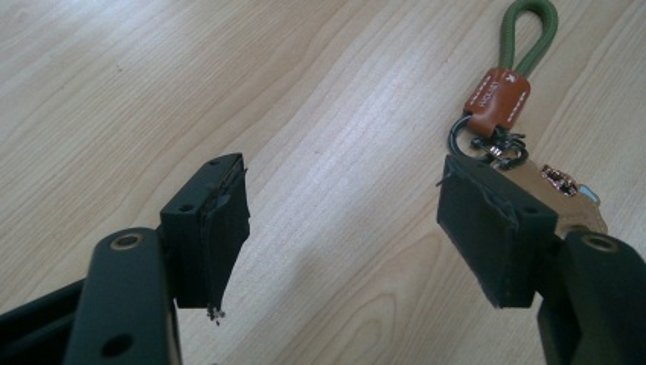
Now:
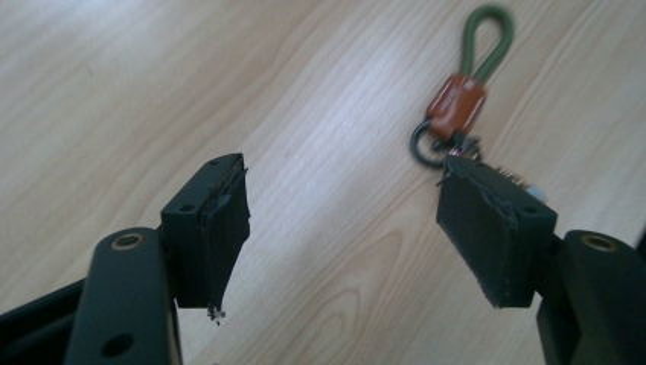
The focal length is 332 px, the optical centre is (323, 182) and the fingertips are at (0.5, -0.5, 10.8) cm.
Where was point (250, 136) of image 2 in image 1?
[279, 132]
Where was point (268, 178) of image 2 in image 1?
[298, 176]
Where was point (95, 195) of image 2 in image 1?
[121, 191]
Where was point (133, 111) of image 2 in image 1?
[161, 108]
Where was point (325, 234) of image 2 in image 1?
[359, 235]
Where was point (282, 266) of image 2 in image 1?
[313, 268]
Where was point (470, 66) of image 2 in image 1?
[510, 59]
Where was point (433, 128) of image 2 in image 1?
[473, 124]
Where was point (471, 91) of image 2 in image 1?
[513, 85]
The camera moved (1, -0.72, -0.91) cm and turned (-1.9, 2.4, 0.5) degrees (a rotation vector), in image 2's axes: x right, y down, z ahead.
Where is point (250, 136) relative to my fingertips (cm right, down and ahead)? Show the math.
Same point in image 1: (279, 132)
Lens distortion: small
With the camera's turn undone = (279, 132) rotated by (1.9, -2.4, -0.5) degrees = (264, 121)
Parallax in y = 121 - 136 = -15 px
Pixels from centre = 121 - 182 = -61 px
Depth = (focal length * move down - pixels from centre * move ahead) / parallax = (332 * (-0.72) - (-61) * (-0.91)) / (-15) = (-239.04 - 55.51) / (-15) = -294.55 / (-15) = 19.6 cm
Right of the camera = (x - centre x) * depth / focal length = (250 - 323) * 19.6 / 332 = -4.3 cm
Down from the camera = (y - centre y) * depth / focal length = (136 - 182) * 19.6 / 332 = -2.7 cm
Offset = (right, down, depth) - fingertips = (-4.3, -2.7, 19.6) - (0.5, -0.5, 10.8) = (-4.8, -2.2, 8.8) cm
Would the fingertips close on that exact spot? no
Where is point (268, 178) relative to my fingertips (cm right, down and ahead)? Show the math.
Same point in image 1: (298, 176)
Lens distortion: small
With the camera's turn undone = (298, 176) rotated by (1.9, -2.4, -0.5) degrees = (284, 165)
Parallax in x = 284 - 268 = 16 px
Pixels from centre = 284 - 323 = -39 px
Depth = (focal length * move right - pixels from centre * move ahead) / parallax = (332 * 1 - (-39) * (-0.91)) / 16 = (332 - 35.49) / 16 = 296.51 / 16 = 18.5 cm
Right of the camera = (x - centre x) * depth / focal length = (268 - 323) * 18.5 / 332 = -3.1 cm
Down from the camera = (y - centre y) * depth / focal length = (178 - 182) * 18.5 / 332 = -0.2 cm
Offset = (right, down, depth) - fingertips = (-3.1, -0.2, 18.5) - (0.5, -0.5, 10.8) = (-3.6, 0.3, 7.7) cm
Would the fingertips close on that exact spot? no
